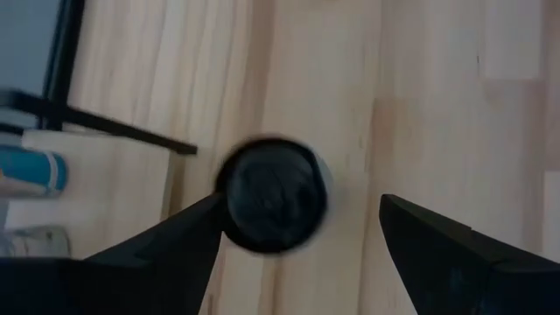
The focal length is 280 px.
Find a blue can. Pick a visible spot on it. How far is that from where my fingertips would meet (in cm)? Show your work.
Where the fingertips would meet: pixel (308, 209), depth ≈ 11.0 cm
Blue can: pixel (33, 170), depth ≈ 26.4 cm
Forward = object depth - fingertip depth = 26.4 - 11.0 = 15.4 cm
Right of the fingertips ≈ -24.4 cm
Down from the fingertips ≈ -1.0 cm
Straight-line distance = √(forward² + right² + down²) = √(15.4² + (-24.4)² + (-1.0)²) = 28.9 cm
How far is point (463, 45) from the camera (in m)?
0.262
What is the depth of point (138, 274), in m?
0.051
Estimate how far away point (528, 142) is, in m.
0.240
